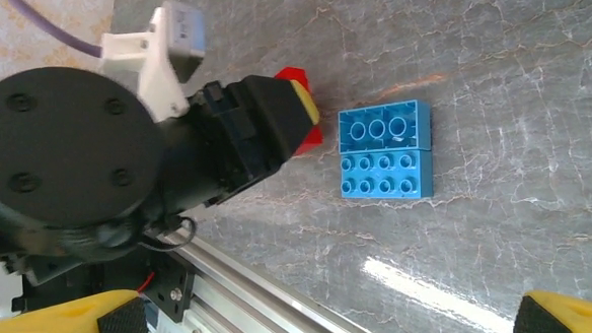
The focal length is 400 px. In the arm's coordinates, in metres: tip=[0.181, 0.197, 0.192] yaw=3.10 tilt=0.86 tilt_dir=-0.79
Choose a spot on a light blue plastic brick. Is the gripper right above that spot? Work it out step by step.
Light blue plastic brick: pixel (395, 126)
Going straight down, the gripper lands at: (531, 239)
Offset right in the image ≈ -0.076 m
Offset up in the image ≈ 0.072 m
Image right, in the arm's axes = (cos(yaw), sin(yaw)) = (cos(3.10), sin(3.10)) = (-0.999, 0.042)
Image up, in the arm's axes = (-sin(yaw), cos(yaw)) = (-0.042, -0.999)
Move = offset right × image right + offset up × image up = -0.076 × (-0.999, 0.042) + 0.072 × (-0.042, -0.999) = (0.073, -0.075) m
Goal = tip + move = (0.181, 0.197) + (0.073, -0.075) = (0.254, 0.122) m
Length of the move = √(0.073² + (-0.075)²) = 0.105 m
Lined up (within 0.02 m)? 0.105 ≥ 0.02, so no
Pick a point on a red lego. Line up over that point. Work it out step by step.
Red lego: pixel (300, 71)
Going straight down, the gripper lands at: (531, 239)
Offset right in the image ≈ -0.159 m
Offset up in the image ≈ 0.125 m
Image right, in the arm's axes = (cos(yaw), sin(yaw)) = (cos(3.10), sin(3.10)) = (-0.999, 0.042)
Image up, in the arm's axes = (-sin(yaw), cos(yaw)) = (-0.042, -0.999)
Move = offset right × image right + offset up × image up = -0.159 × (-0.999, 0.042) + 0.125 × (-0.042, -0.999) = (0.154, -0.132) m
Goal = tip + move = (0.181, 0.197) + (0.154, -0.132) = (0.335, 0.065) m
Length of the move = √(0.154² + (-0.132)²) = 0.203 m
Lined up to begin with (within 0.02 m)? 0.203 ≥ 0.02, so no
